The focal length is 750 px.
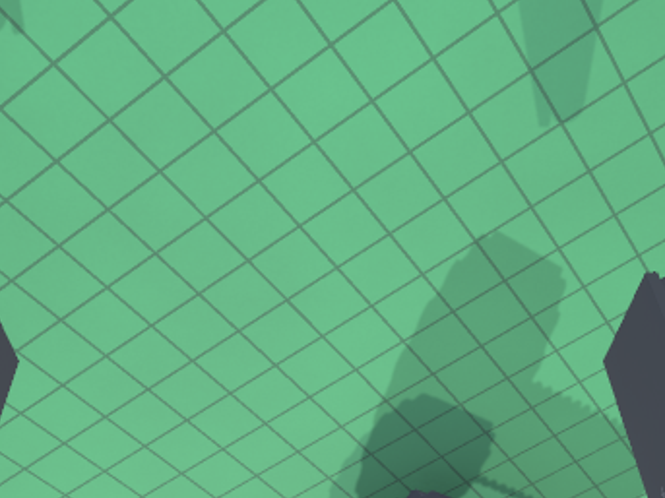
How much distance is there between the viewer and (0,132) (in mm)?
131

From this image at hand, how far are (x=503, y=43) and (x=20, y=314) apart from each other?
0.356 feet

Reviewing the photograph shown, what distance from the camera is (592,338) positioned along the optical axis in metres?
0.17

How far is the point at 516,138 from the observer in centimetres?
14.3

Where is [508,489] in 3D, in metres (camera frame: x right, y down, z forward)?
(0.047, 0.064, 0.201)

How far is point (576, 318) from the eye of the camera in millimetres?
170

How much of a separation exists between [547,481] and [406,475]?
1.55 inches

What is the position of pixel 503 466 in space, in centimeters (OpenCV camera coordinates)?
(4.4, 5.6, 19.6)

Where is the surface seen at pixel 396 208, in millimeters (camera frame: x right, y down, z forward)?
(13, -8, 149)

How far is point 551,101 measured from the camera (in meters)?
0.14

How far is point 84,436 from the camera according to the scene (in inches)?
6.83

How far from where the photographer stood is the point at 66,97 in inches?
5.06

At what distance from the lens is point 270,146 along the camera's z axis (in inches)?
5.43

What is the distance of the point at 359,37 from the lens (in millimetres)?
129
